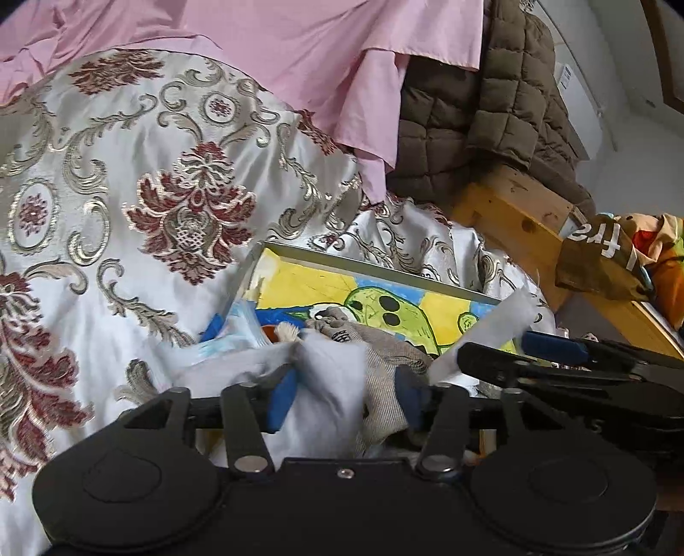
Which one is less deep in the scene, the spot at (215, 226) or the spot at (539, 346)?
A) the spot at (539, 346)
B) the spot at (215, 226)
A)
What's the z-distance of the spot at (147, 142) from the camera?
A) 0.299m
B) 0.420m
C) 0.590m
D) 0.213m
A)
What is the range offset of the spot at (511, 115) behind the spot at (155, 141)?
A) 0.077m
B) 0.170m
C) 0.115m
D) 0.253m
B)
